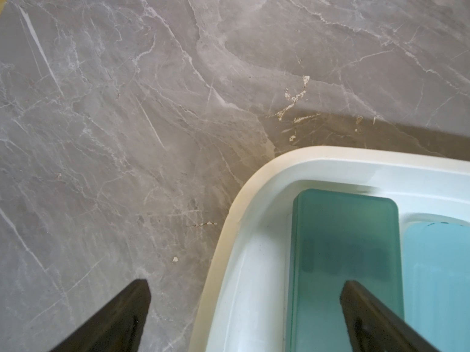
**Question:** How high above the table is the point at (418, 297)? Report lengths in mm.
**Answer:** 20

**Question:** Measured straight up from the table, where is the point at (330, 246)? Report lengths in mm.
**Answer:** 52

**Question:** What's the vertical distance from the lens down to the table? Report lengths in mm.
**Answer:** 197

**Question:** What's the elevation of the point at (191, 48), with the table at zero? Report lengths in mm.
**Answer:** 0

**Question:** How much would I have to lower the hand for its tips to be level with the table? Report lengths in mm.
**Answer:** 92

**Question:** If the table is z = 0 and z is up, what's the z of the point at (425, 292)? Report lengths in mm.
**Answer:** 21

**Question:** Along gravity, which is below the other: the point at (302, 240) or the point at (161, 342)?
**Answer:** point at (161, 342)

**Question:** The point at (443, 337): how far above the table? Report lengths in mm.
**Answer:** 22

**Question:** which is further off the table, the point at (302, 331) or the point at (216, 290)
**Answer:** point at (216, 290)

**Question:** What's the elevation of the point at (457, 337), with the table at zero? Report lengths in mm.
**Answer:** 22

